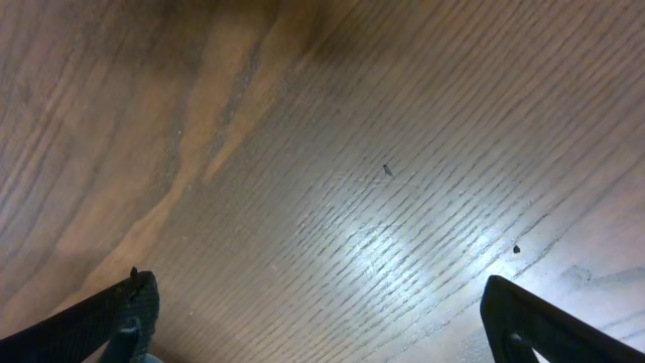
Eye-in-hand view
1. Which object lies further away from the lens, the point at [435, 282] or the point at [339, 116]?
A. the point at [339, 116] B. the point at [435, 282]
B. the point at [435, 282]
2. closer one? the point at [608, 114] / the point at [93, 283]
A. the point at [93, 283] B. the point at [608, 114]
B. the point at [608, 114]
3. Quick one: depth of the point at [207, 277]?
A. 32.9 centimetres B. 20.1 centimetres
B. 20.1 centimetres
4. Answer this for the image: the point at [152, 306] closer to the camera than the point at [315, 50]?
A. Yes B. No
A. Yes
